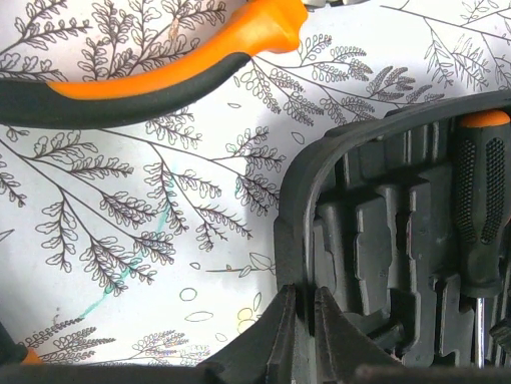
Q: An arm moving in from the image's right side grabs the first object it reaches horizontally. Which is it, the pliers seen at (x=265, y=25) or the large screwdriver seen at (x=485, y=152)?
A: the large screwdriver
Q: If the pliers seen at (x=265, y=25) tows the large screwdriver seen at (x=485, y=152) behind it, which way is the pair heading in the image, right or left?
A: left
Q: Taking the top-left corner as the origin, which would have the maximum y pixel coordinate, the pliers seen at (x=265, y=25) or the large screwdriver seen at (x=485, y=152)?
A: the large screwdriver
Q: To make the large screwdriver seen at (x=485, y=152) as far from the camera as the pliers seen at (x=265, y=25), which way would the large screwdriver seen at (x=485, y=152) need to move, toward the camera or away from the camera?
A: toward the camera
